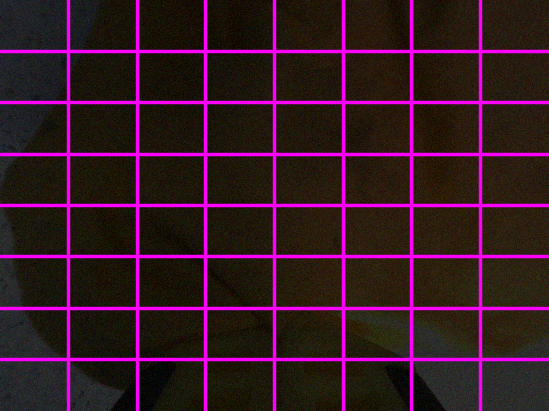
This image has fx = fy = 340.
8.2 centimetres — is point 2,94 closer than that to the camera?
no
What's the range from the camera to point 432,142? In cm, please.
16.8 centimetres
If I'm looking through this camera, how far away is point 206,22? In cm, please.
12.8 centimetres
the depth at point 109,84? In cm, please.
11.8 centimetres
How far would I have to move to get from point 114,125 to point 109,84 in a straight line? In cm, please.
1.6 centimetres
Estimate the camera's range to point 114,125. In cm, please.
11.6 centimetres
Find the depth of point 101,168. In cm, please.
11.1 centimetres
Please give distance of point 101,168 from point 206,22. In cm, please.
6.8 centimetres
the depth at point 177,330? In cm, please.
8.0 centimetres
